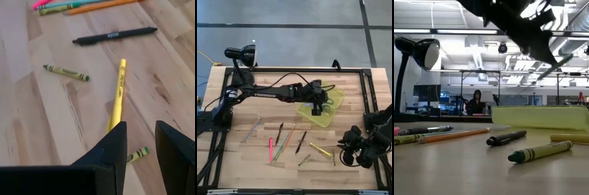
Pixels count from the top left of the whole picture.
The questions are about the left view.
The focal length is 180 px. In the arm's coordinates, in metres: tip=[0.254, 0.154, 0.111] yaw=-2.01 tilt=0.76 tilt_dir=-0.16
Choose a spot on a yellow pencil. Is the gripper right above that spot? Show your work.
Yellow pencil: pixel (117, 97)
Going straight down, the gripper lands at: (156, 147)
Offset right in the picture ≈ -0.048 m
Offset up in the picture ≈ 0.068 m
Picture right, in the arm's axes = (cos(yaw), sin(yaw)) = (cos(-2.01), sin(-2.01)) = (-0.425, -0.905)
Picture up, in the arm's axes = (-sin(yaw), cos(yaw)) = (0.905, -0.425)
Move = offset right × picture right + offset up × picture up = -0.048 × (-0.425, -0.905) + 0.068 × (0.905, -0.425) = (0.082, 0.015) m
Target = tip + move = (0.254, 0.154) + (0.082, 0.015) = (0.336, 0.169) m
Length of the move = √(0.082² + 0.015²) = 0.083 m
Lined up (within 0.02 m)? 0.083 ≥ 0.02, so no
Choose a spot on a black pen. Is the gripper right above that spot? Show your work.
Black pen: pixel (115, 36)
Going straight down, the gripper lands at: (156, 147)
Offset right in the picture ≈ -0.053 m
Offset up in the picture ≈ 0.175 m
Picture right, in the arm's axes = (cos(yaw), sin(yaw)) = (cos(-2.01), sin(-2.01)) = (-0.425, -0.905)
Picture up, in the arm's axes = (-sin(yaw), cos(yaw)) = (0.905, -0.425)
Move = offset right × picture right + offset up × picture up = -0.053 × (-0.425, -0.905) + 0.175 × (0.905, -0.425) = (0.181, -0.026) m
Target = tip + move = (0.254, 0.154) + (0.181, -0.026) = (0.435, 0.128) m
Length of the move = √(0.181² + (-0.026)²) = 0.183 m
Lined up (within 0.02 m)? 0.183 ≥ 0.02, so no
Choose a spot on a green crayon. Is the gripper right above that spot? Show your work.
Green crayon: pixel (66, 72)
Going straight down, the gripper lands at: (156, 147)
Offset right in the picture ≈ -0.133 m
Offset up in the picture ≈ 0.116 m
Picture right, in the arm's axes = (cos(yaw), sin(yaw)) = (cos(-2.01), sin(-2.01)) = (-0.425, -0.905)
Picture up, in the arm's axes = (-sin(yaw), cos(yaw)) = (0.905, -0.425)
Move = offset right × picture right + offset up × picture up = -0.133 × (-0.425, -0.905) + 0.116 × (0.905, -0.425) = (0.162, 0.071) m
Target = tip + move = (0.254, 0.154) + (0.162, 0.071) = (0.416, 0.225) m
Length of the move = √(0.162² + 0.071²) = 0.177 m
Lined up (within 0.02 m)? 0.177 ≥ 0.02, so no
